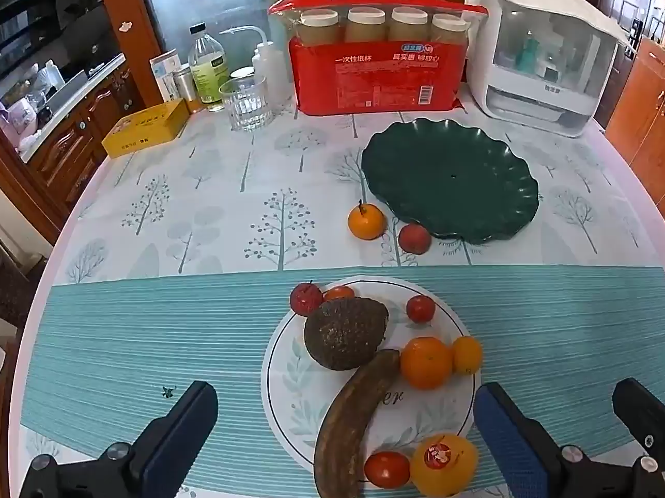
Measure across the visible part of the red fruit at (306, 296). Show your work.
Physical size ~ 3.2 cm
Endpoints: (293, 310), (317, 286)
Size in the image = sqrt((317 - 293)**2 + (310 - 286)**2) = 34 px
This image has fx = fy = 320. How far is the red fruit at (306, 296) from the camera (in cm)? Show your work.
Distance = focal length * physical size / size in the image = 320 * 3.2 / 34 = 30.1 cm
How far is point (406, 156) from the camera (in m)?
0.41
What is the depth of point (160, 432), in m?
0.08
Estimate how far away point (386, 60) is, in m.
0.39
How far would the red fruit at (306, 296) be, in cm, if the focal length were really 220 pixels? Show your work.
Distance = focal length * physical size / size in the image = 220 * 3.2 / 34 = 20.7 cm
